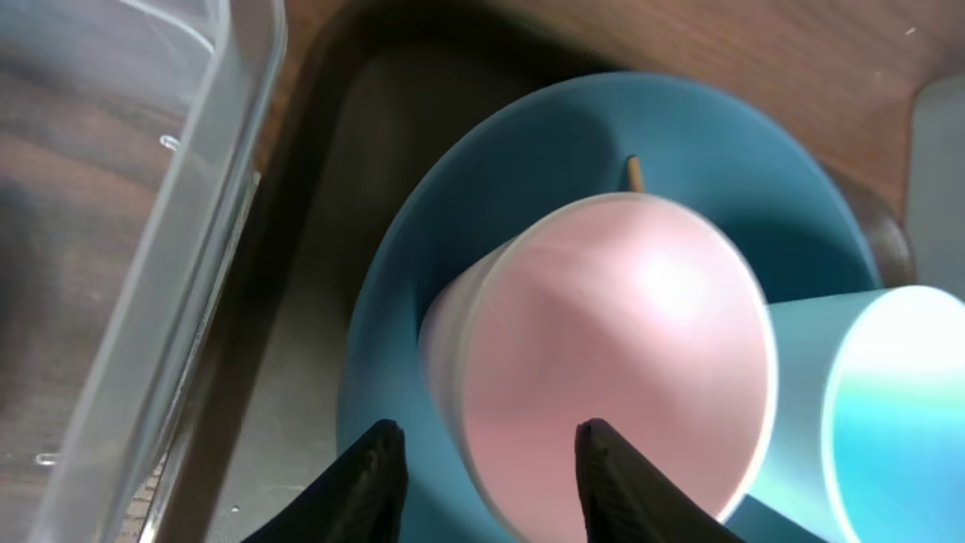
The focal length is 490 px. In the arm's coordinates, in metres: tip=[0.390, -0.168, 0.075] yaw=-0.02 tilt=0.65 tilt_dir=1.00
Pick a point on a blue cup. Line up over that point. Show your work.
Blue cup: pixel (863, 472)
Spot straight below the gripper: (407, 393)
Offset right in the picture: about 0.136 m
Offset up in the picture: about -0.024 m
Picture right, in the arm's axes = (cos(yaw), sin(yaw)) = (cos(-0.02), sin(-0.02)) = (1.000, -0.020)
Picture up, in the arm's axes = (-sin(yaw), cos(yaw)) = (0.020, 1.000)
Move = offset right * picture right + offset up * picture up = 0.136 * (1.000, -0.020) + (-0.024) * (0.020, 1.000) = (0.136, -0.027) m
New position = tip + move = (0.390, -0.168) + (0.136, -0.027) = (0.526, -0.195) m
Distance to move = sqrt(0.136^2 + (-0.027)^2) = 0.139 m
Already lined up (within 0.02 m)? 0.139 >= 0.02, so no
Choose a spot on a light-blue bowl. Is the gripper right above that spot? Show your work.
Light-blue bowl: pixel (540, 157)
Spot straight below the gripper: (407, 393)
Offset right in the picture: about 0.041 m
Offset up in the picture: about 0.079 m
Picture right, in the arm's axes = (cos(yaw), sin(yaw)) = (cos(-0.02), sin(-0.02)) = (1.000, -0.020)
Picture up, in the arm's axes = (-sin(yaw), cos(yaw)) = (0.020, 1.000)
Move = offset right * picture right + offset up * picture up = 0.041 * (1.000, -0.020) + 0.079 * (0.020, 1.000) = (0.043, 0.078) m
New position = tip + move = (0.390, -0.168) + (0.043, 0.078) = (0.433, -0.090) m
Distance to move = sqrt(0.043^2 + 0.078^2) = 0.089 m
Lined up (within 0.02 m)? 0.089 >= 0.02, so no
